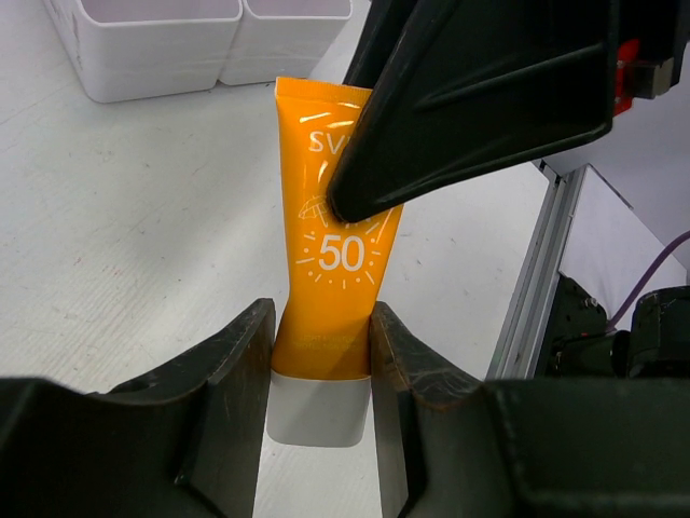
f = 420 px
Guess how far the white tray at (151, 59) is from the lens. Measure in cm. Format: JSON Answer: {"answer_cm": 26}
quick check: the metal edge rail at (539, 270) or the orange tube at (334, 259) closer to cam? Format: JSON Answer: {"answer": "orange tube"}
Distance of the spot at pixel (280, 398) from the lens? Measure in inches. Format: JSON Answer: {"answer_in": 5}
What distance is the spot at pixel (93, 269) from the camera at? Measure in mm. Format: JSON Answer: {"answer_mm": 249}
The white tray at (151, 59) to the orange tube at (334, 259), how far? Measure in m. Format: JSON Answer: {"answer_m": 0.22}
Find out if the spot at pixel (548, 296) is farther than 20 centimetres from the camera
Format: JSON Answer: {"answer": true}
